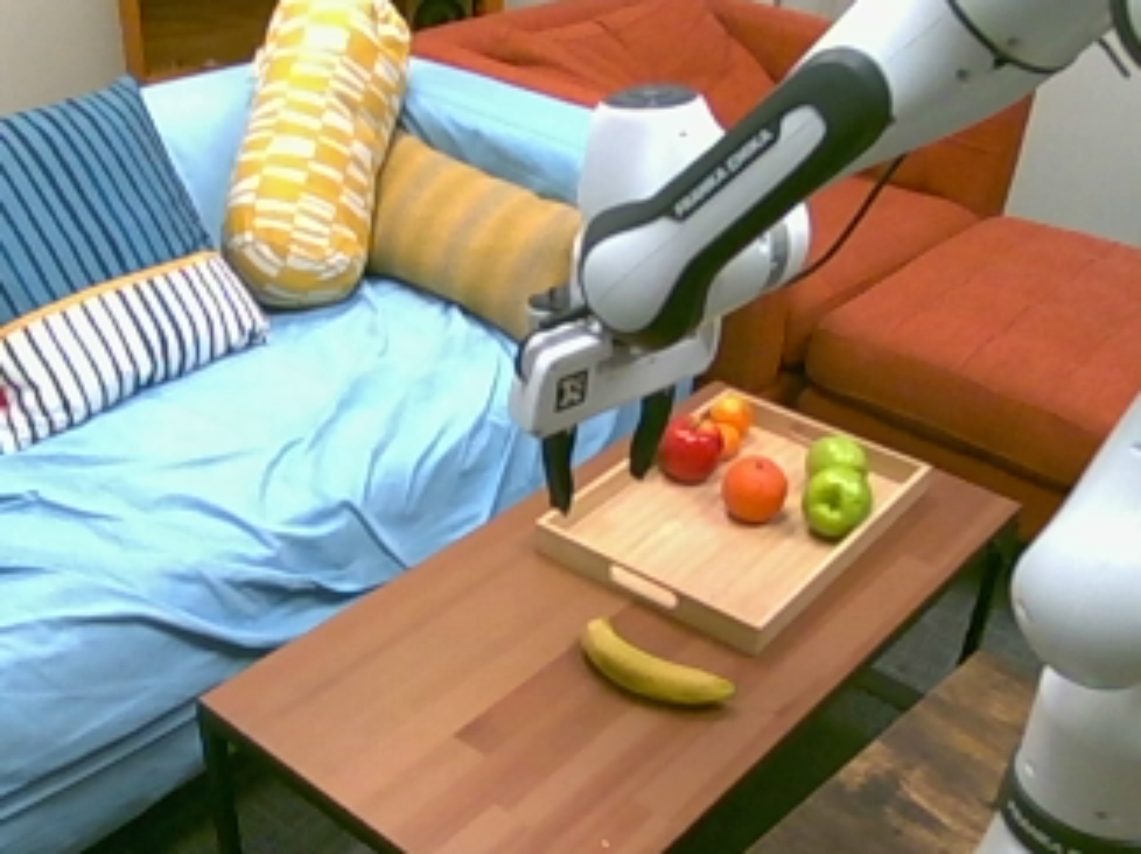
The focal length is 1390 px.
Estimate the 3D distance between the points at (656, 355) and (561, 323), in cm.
10.8
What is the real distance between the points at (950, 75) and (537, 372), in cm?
37.9
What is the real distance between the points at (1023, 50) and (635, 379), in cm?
42.8
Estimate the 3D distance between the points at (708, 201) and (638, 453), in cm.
37.9
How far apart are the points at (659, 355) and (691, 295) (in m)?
0.234
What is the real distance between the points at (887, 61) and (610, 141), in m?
0.245
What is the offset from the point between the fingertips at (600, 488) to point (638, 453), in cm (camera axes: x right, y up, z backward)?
3.4, 3.1, -0.6
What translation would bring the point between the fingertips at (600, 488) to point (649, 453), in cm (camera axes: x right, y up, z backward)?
4.2, 3.0, 0.2
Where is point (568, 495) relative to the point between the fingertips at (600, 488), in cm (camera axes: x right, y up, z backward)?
-3.0, -0.7, 4.2
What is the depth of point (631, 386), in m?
1.120
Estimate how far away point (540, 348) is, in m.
1.047
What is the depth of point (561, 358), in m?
1.049
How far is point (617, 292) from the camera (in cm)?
90.5
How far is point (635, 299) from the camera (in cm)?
90.0
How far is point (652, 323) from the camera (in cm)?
90.7
